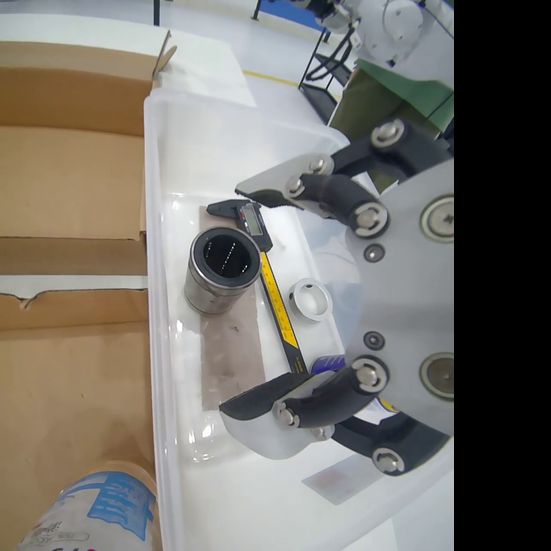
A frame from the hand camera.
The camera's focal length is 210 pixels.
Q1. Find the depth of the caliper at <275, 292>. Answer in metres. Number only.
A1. 0.220

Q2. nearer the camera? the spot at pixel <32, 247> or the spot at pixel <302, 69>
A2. spot at pixel <32, 247>

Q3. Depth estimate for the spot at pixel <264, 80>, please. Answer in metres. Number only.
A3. 1.987

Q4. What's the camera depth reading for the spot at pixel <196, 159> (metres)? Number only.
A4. 0.214

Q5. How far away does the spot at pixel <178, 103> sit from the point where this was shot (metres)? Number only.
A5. 0.160

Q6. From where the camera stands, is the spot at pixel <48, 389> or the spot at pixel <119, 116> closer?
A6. spot at pixel <48, 389>

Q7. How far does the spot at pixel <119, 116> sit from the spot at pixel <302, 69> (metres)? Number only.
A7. 3.082

